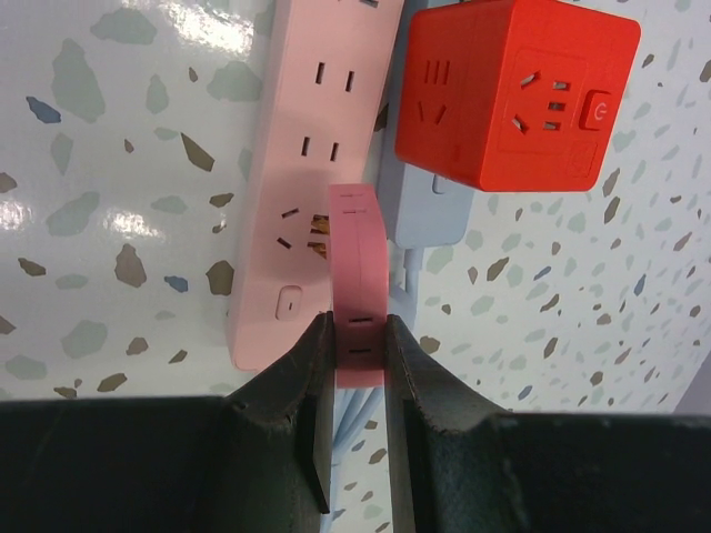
* **the spot at pixel x=651, y=370-the spot at pixel x=562, y=117 closer to camera:** spot at pixel x=562, y=117
* **closest to lens, the spot at pixel x=48, y=279 or the spot at pixel x=614, y=193:** spot at pixel x=48, y=279
* **closer to camera (the spot at pixel x=23, y=47 vs the spot at pixel x=316, y=375):** spot at pixel x=316, y=375
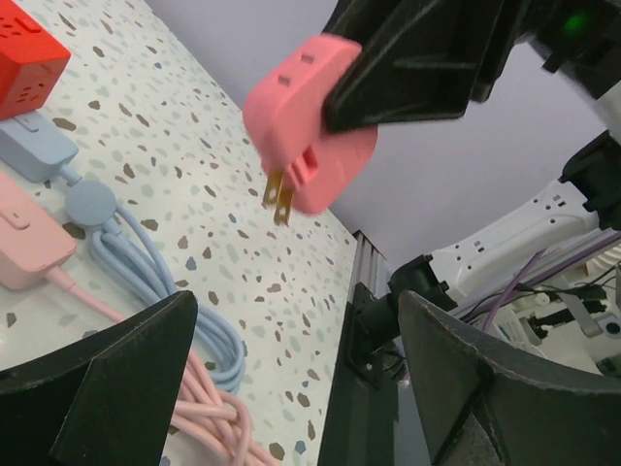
* **the spot at pixel x=394, y=422-the spot at pixel x=439, y=105 closer to camera:** spot at pixel x=439, y=105
* **closest to lens, the spot at pixel x=340, y=326 or the spot at pixel x=404, y=176:** spot at pixel x=340, y=326
* **closer to camera (the spot at pixel x=457, y=296 vs the spot at pixel x=589, y=285):** spot at pixel x=457, y=296
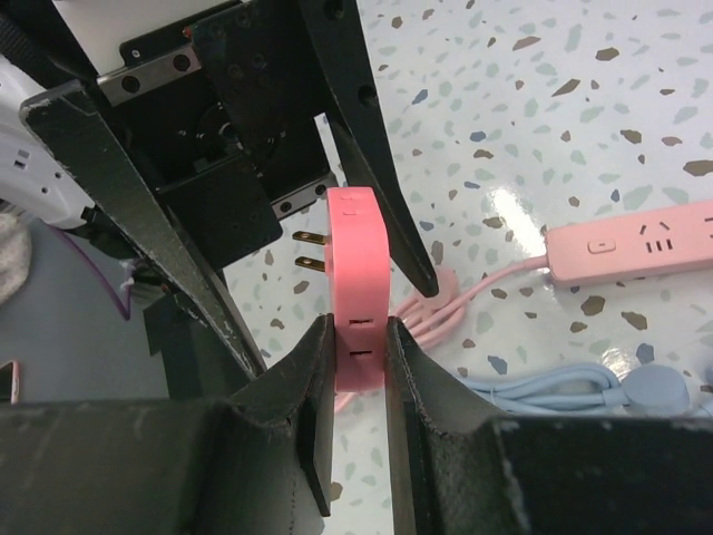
* **the spot at pixel x=537, y=162-the spot at pixel x=630, y=307 closer to camera:** spot at pixel x=630, y=307
* **closest to lens, the spot at pixel x=606, y=370 or the spot at pixel x=301, y=313:** spot at pixel x=606, y=370
* **closer to camera (the spot at pixel x=516, y=350 vs the spot at pixel x=518, y=109):** spot at pixel x=516, y=350
